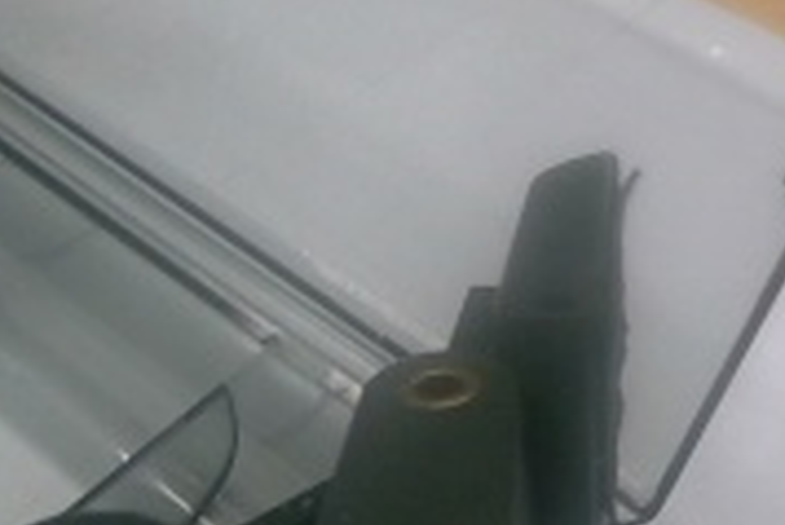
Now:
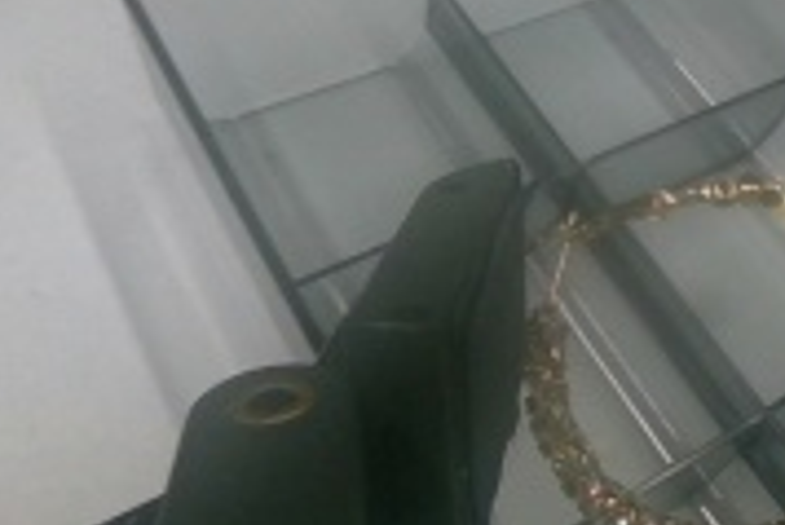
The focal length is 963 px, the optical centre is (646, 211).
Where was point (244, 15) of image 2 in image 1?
out of view
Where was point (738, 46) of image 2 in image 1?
out of view
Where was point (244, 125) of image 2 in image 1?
out of view
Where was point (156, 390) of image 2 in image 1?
out of view
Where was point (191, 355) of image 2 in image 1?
out of view
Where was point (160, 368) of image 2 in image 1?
out of view
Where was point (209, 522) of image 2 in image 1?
on the gripper
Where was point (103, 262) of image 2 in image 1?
out of view
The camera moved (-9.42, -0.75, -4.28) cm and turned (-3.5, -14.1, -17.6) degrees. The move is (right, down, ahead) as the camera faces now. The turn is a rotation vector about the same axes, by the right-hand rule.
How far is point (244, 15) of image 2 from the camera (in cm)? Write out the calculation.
Match in image 1: out of view, so can't triangulate
Estimated depth ≈ 18.4 cm
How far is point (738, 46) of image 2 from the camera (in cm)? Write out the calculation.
Match in image 1: out of view, so can't triangulate
Estimated depth ≈ 22.8 cm
